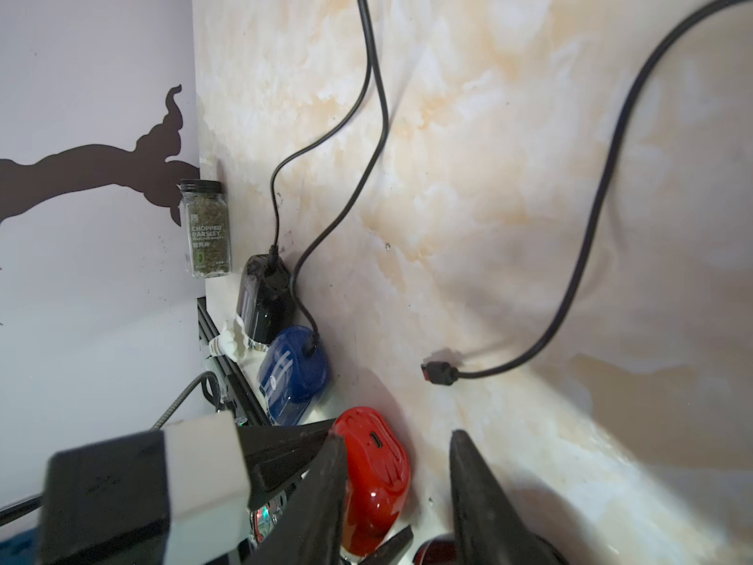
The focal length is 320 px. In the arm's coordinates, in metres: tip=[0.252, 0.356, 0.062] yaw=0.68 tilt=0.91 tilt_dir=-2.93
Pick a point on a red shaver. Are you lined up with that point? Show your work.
Red shaver: at (377, 469)
Spot straight below the gripper: (496, 397)
Error right in the picture ~ -0.052 m
Error up in the picture ~ -0.047 m
Picture right, in the arm's axes = (cos(yaw), sin(yaw)) = (cos(0.68), sin(0.68)) = (0.778, 0.629)
Picture up, in the arm's axes = (-sin(yaw), cos(yaw)) = (-0.629, 0.778)
Move = error right * picture right + error up * picture up = -0.052 * (0.778, 0.629) + (-0.047) * (-0.629, 0.778) = (-0.011, -0.069) m
New position = tip + move = (0.252, 0.356) + (-0.011, -0.069) = (0.241, 0.287) m
Length of the move = sqrt((-0.011)**2 + (-0.069)**2) = 0.070 m
Lined up (within 0.02 m)? 0.070 >= 0.02, so no
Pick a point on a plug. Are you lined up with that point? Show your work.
Plug: at (438, 373)
Spot straight below the gripper: (496, 397)
Error right in the picture ~ -0.027 m
Error up in the picture ~ 0.003 m
Picture right, in the arm's axes = (cos(yaw), sin(yaw)) = (cos(0.68), sin(0.68)) = (0.778, 0.629)
Picture up, in the arm's axes = (-sin(yaw), cos(yaw)) = (-0.629, 0.778)
Move = error right * picture right + error up * picture up = -0.027 * (0.778, 0.629) + 0.003 * (-0.629, 0.778) = (-0.023, -0.015) m
New position = tip + move = (0.252, 0.356) + (-0.023, -0.015) = (0.229, 0.341) m
Length of the move = sqrt((-0.023)**2 + (-0.015)**2) = 0.027 m
Lined up (within 0.02 m)? 0.027 >= 0.02, so no
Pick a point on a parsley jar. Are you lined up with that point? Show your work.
Parsley jar: at (205, 229)
Spot straight below the gripper: (496, 397)
Error right in the picture ~ -0.358 m
Error up in the picture ~ 0.068 m
Picture right, in the arm's axes = (cos(yaw), sin(yaw)) = (cos(0.68), sin(0.68)) = (0.778, 0.629)
Picture up, in the arm's axes = (-sin(yaw), cos(yaw)) = (-0.629, 0.778)
Move = error right * picture right + error up * picture up = -0.358 * (0.778, 0.629) + 0.068 * (-0.629, 0.778) = (-0.321, -0.172) m
New position = tip + move = (0.252, 0.356) + (-0.321, -0.172) = (-0.069, 0.184) m
Length of the move = sqrt((-0.321)**2 + (-0.172)**2) = 0.364 m
Lined up (within 0.02 m)? 0.364 >= 0.02, so no
